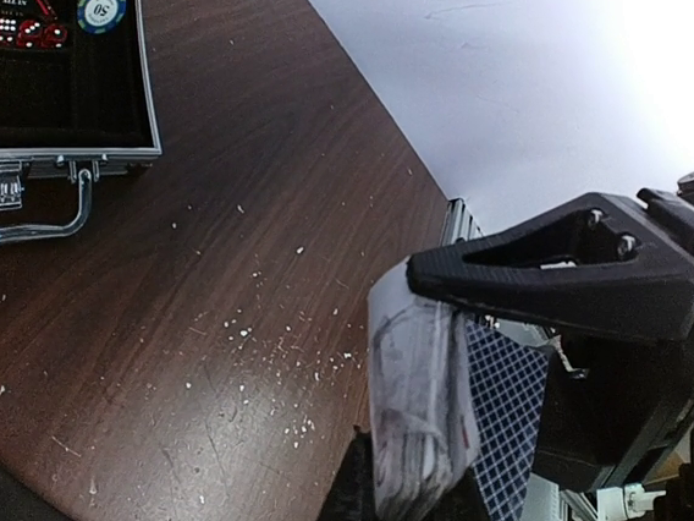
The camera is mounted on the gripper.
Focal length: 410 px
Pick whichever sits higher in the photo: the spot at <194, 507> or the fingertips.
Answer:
the fingertips
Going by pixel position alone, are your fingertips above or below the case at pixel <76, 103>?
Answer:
below
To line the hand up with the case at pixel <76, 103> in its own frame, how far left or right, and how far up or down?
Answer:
208 mm to the left, 85 mm up
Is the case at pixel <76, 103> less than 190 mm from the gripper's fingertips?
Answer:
no
